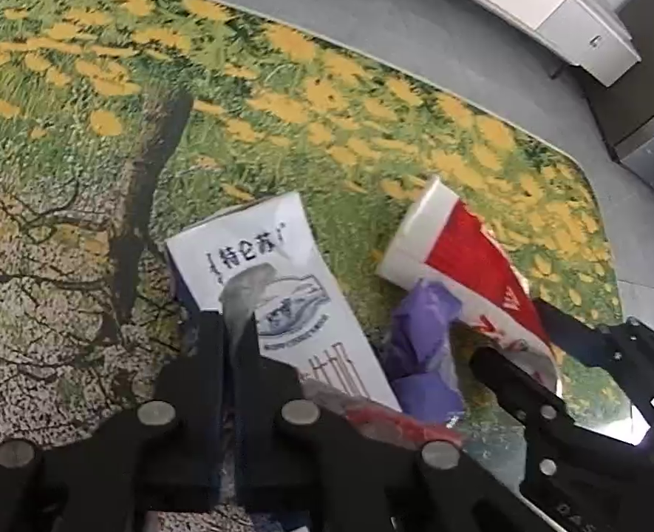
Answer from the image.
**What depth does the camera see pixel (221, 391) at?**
83 millimetres

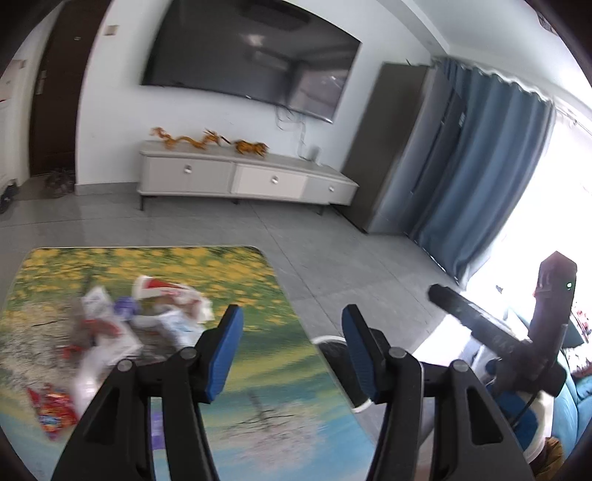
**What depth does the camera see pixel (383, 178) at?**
1822 millimetres

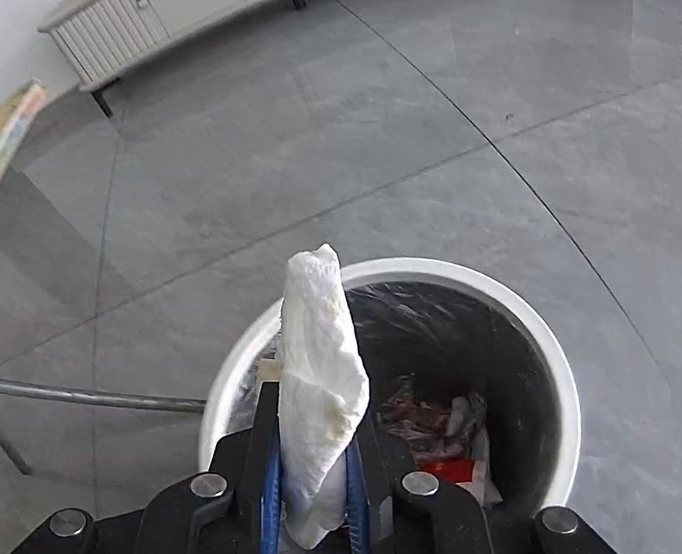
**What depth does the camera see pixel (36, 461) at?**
631 millimetres

